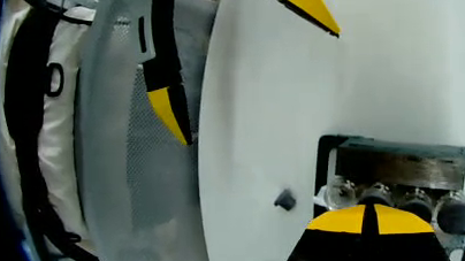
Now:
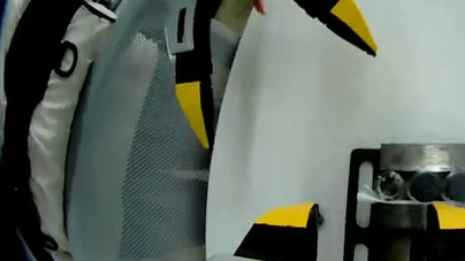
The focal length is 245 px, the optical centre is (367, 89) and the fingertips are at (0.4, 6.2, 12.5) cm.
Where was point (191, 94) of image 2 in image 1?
[162, 100]
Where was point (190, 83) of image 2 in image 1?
[159, 90]
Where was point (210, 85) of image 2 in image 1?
[180, 83]
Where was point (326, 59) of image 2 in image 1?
[299, 34]
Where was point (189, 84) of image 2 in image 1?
[158, 91]
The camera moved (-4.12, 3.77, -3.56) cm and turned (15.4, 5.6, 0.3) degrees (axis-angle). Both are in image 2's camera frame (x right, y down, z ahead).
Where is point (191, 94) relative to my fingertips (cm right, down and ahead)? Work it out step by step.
Match in image 1: (162, 100)
Lens distortion: too large to triangulate
Depth by eye ≈ 13.5 cm
Right of the camera ≈ -12.0 cm
Down from the camera ≈ 0.4 cm
From the fingertips = (right, down, depth) - fingertips = (-12.0, 0.4, 13.5) - (0.4, 6.2, 12.5) = (-12.4, -5.8, 1.0) cm
Between the fingers? no
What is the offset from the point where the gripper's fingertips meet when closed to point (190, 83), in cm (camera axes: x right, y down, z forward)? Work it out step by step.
Match in image 1: (159, 90)
Lens distortion: too large to triangulate
Depth by eye ≈ 13.5 cm
Right of the camera ≈ -12.1 cm
Down from the camera ≈ -0.4 cm
From the fingertips = (right, down, depth) - fingertips = (-12.1, -0.4, 13.5) - (0.4, 6.2, 12.5) = (-12.5, -6.6, 1.0) cm
Between the fingers? no
